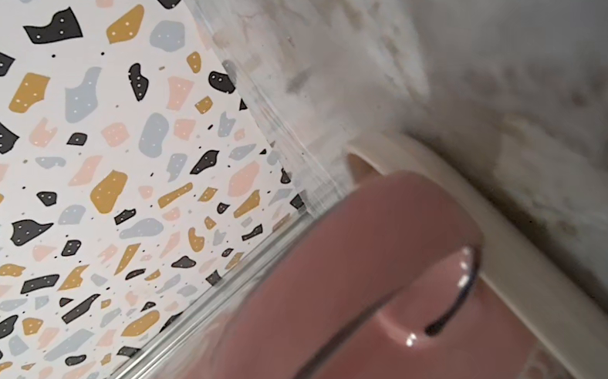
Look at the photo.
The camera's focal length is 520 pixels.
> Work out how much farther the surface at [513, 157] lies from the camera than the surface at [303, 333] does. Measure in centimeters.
~2.4 cm
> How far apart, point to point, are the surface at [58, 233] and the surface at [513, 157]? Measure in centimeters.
~56.9 cm
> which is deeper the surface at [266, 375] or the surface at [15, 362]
the surface at [15, 362]
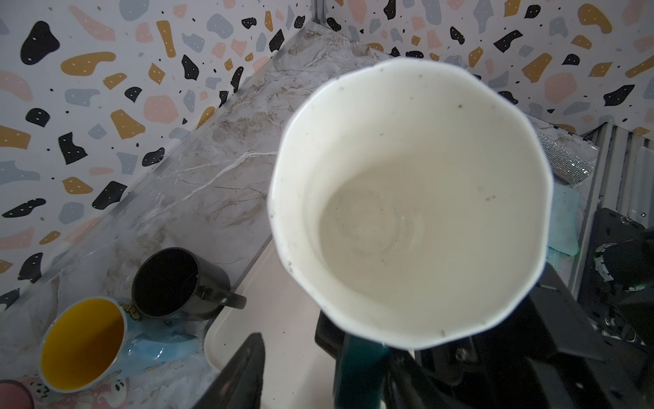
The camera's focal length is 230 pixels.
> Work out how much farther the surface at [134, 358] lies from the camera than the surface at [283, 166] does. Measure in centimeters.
~17.3 cm
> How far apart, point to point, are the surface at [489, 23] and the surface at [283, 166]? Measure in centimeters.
~66.3 cm
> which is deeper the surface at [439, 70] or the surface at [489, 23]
the surface at [489, 23]
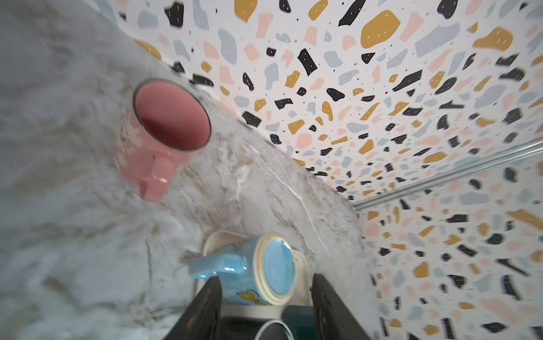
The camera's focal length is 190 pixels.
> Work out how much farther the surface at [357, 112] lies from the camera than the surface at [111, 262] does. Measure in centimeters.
~29.0 cm
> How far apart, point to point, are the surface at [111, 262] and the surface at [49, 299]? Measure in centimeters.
~5.2 cm
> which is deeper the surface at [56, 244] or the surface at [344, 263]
the surface at [344, 263]
